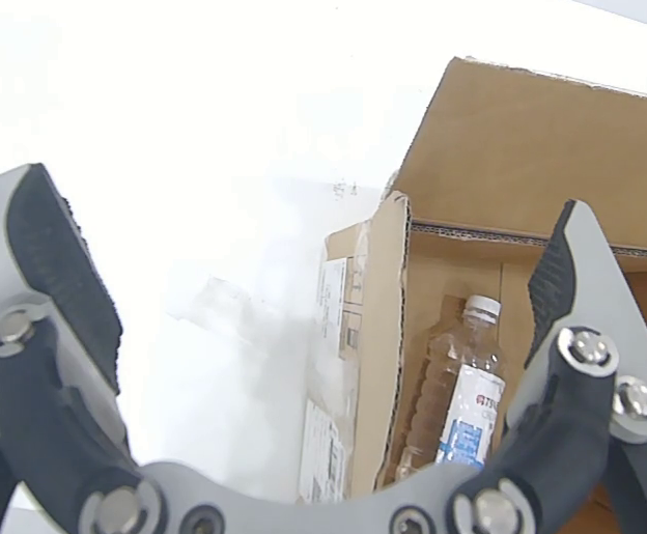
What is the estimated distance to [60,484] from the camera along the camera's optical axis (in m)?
0.07

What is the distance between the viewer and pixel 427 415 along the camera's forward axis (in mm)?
457

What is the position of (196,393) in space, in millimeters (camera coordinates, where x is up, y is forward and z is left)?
(-109, 449, 110)

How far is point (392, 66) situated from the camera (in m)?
0.49

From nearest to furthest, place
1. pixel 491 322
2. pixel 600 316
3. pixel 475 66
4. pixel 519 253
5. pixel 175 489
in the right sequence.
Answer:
1. pixel 175 489
2. pixel 600 316
3. pixel 475 66
4. pixel 519 253
5. pixel 491 322

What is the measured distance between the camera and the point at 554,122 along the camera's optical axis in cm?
25.3

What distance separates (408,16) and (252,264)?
1.021ft

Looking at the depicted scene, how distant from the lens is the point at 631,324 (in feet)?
0.31

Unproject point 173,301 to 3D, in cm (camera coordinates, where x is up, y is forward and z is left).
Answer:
(-3.0, 44.5, 13.2)

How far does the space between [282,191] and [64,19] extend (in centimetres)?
26.3

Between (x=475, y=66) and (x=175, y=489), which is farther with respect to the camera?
(x=475, y=66)

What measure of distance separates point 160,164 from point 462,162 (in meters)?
0.28

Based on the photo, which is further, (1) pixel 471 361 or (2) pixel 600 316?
(1) pixel 471 361

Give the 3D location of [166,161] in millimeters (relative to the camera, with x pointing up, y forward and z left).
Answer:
(96, 443, 145)

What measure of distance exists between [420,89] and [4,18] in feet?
1.35

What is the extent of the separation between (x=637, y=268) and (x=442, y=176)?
0.794 ft

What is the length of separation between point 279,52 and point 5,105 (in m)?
0.26

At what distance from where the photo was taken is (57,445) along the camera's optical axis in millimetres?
73

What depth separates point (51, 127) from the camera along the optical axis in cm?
42.1

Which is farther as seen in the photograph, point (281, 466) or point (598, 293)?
point (281, 466)

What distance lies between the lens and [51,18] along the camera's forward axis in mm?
420

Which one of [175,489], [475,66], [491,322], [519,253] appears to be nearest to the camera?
[175,489]

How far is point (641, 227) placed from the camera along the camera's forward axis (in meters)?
0.34
